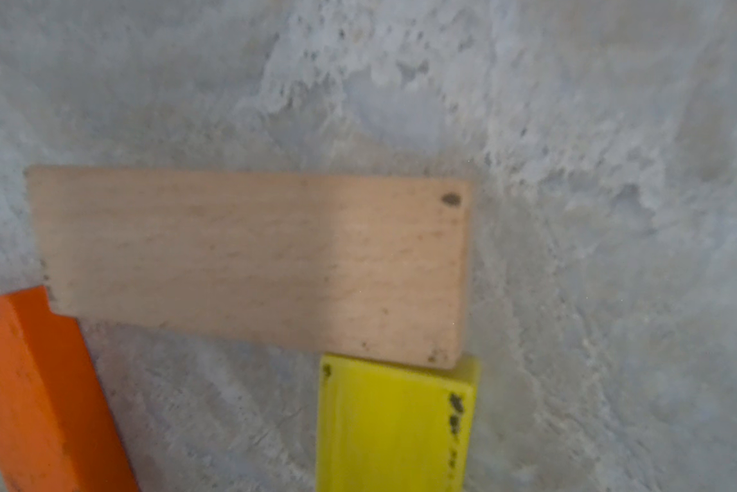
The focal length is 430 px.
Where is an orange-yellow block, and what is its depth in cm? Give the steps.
Position in the image: (17, 348)
Endpoints: (6, 482), (117, 434)
Apparent size = sqrt((117 - 6)**2 + (482 - 434)**2) = 121 px
Real size ~ 3.0 cm
Depth = focal length * real size / apparent size = 430 * 3.0 / 121 = 10.7 cm
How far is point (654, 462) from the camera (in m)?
0.08
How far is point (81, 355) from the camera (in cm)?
11.0
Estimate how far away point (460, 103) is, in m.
0.07
